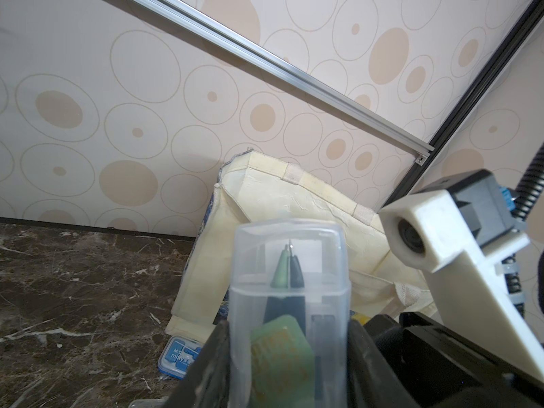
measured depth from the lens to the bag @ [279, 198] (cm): 44.7
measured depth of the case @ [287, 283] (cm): 7.9
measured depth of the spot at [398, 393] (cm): 5.8
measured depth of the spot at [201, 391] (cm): 6.3
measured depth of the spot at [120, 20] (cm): 36.4
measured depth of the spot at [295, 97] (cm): 50.4
